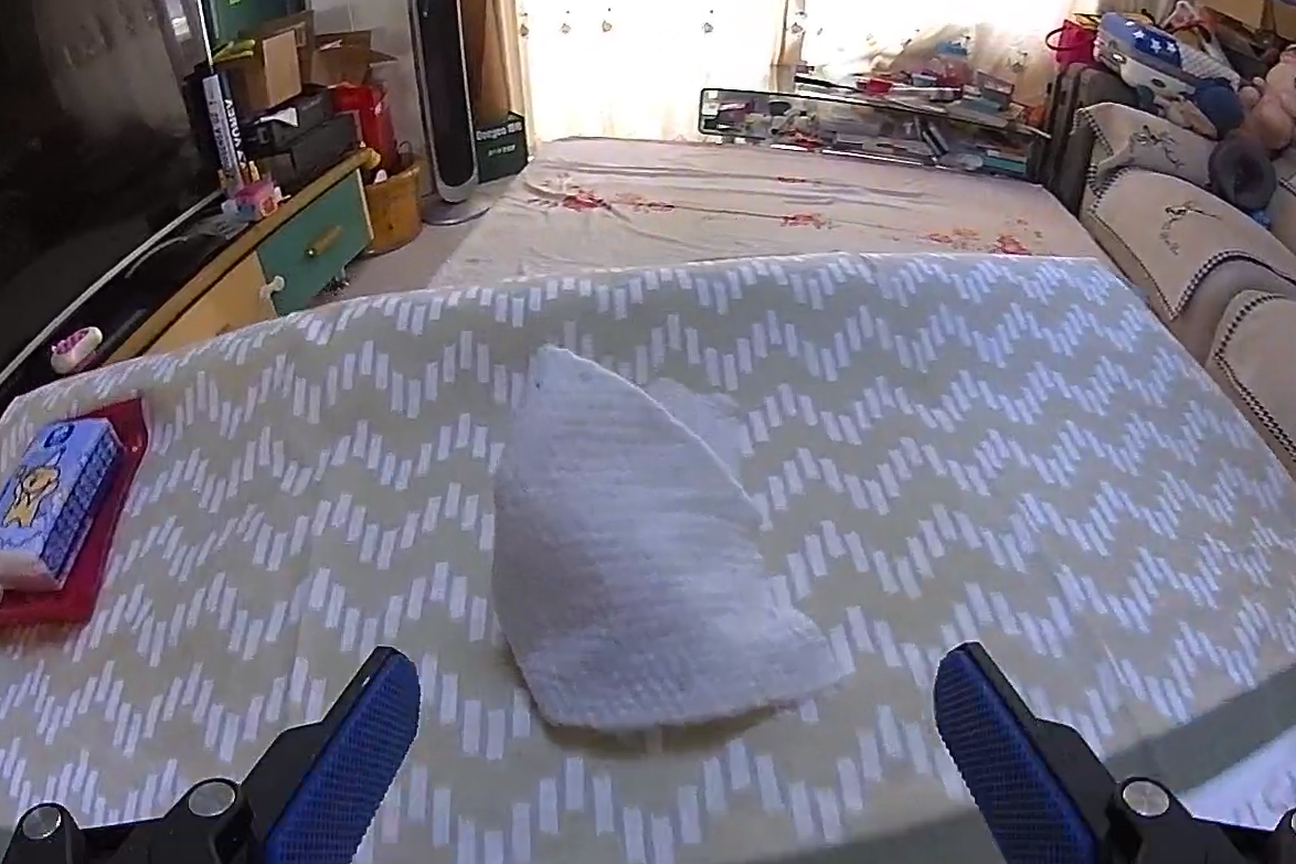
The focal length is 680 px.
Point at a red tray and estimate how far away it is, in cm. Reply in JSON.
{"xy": [113, 522], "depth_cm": 20.8}
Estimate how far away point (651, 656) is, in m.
0.159
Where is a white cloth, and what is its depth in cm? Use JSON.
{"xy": [643, 566], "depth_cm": 15.3}
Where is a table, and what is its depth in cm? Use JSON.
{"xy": [1062, 434], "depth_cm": 24.7}
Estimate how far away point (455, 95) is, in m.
1.886
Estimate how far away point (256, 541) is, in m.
0.205
